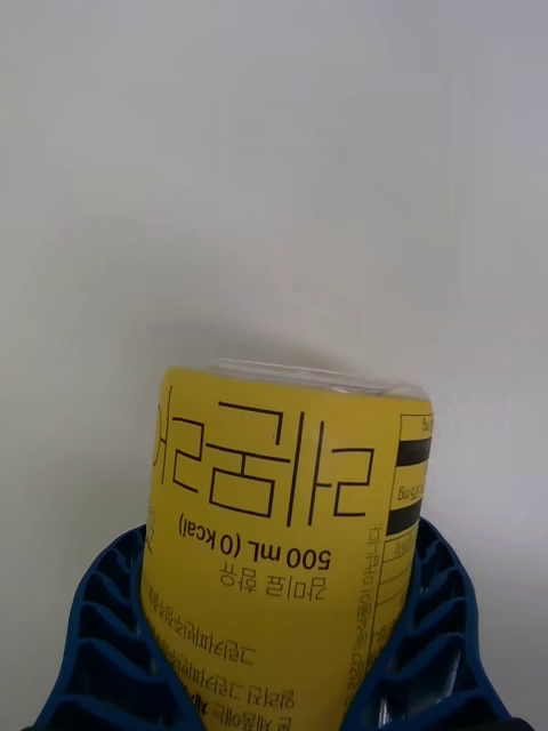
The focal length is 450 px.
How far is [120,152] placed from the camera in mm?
179

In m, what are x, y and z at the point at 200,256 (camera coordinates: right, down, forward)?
(-0.027, -0.042, 0.169)

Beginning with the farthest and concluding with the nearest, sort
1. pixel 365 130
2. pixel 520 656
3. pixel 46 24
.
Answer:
pixel 46 24, pixel 365 130, pixel 520 656

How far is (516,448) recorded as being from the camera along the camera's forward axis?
147 millimetres

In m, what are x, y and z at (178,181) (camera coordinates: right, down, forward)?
(-0.036, -0.072, 0.174)

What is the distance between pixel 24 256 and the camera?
0.590 ft

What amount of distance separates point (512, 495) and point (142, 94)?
204 mm

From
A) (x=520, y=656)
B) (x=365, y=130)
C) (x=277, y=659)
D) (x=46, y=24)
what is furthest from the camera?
(x=46, y=24)

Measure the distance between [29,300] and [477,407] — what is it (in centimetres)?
17.3

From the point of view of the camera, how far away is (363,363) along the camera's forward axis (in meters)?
0.16

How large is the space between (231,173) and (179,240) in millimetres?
33

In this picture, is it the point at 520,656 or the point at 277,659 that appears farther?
the point at 520,656

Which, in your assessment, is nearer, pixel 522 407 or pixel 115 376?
pixel 522 407

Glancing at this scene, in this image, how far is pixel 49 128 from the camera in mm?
184

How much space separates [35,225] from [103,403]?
0.08 meters

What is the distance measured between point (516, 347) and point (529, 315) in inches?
0.46

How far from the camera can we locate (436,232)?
6.22 inches

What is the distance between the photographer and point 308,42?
0.17 meters

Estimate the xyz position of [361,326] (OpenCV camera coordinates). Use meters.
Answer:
(0.031, -0.014, 0.158)

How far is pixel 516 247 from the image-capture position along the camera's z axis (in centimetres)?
15.3

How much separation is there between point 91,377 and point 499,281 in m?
0.15

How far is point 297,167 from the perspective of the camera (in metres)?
0.17
